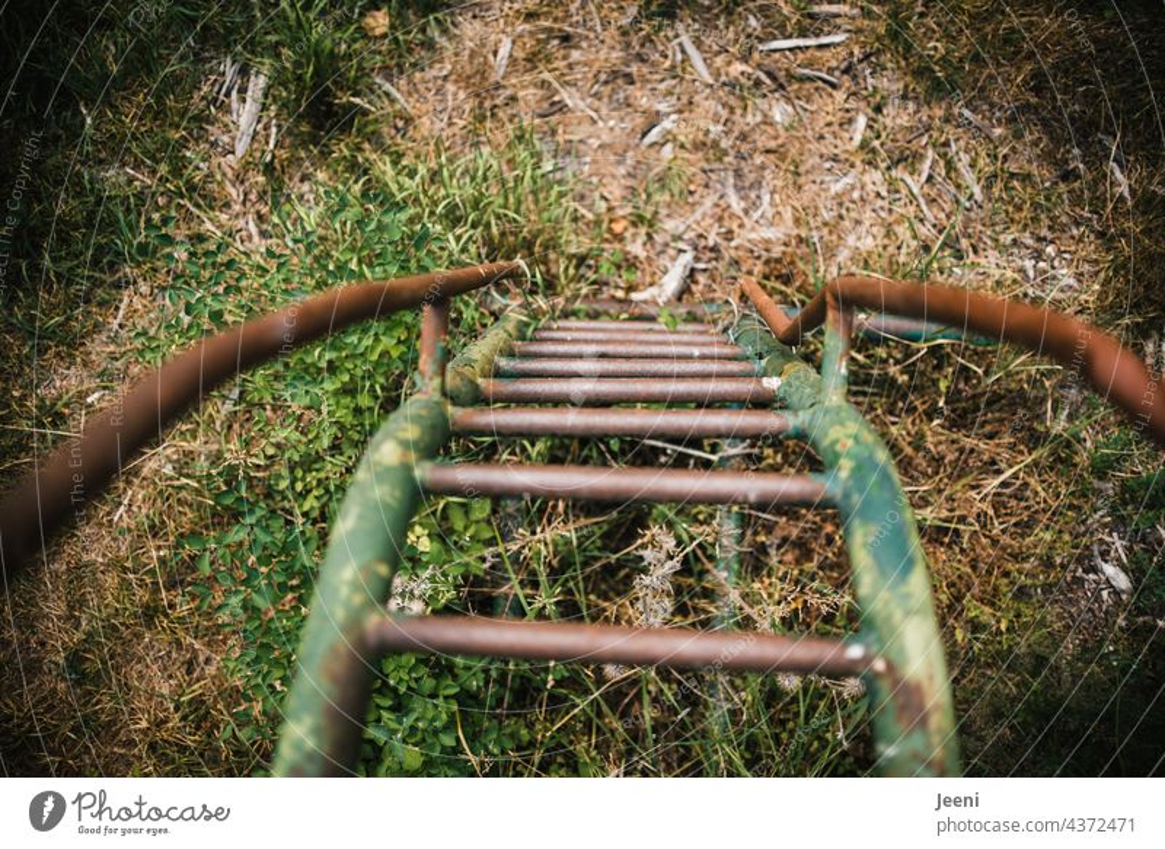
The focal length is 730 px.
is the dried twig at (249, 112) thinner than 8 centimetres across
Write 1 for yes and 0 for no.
1
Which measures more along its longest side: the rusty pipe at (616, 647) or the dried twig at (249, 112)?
The rusty pipe
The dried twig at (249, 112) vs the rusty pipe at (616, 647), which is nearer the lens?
The rusty pipe
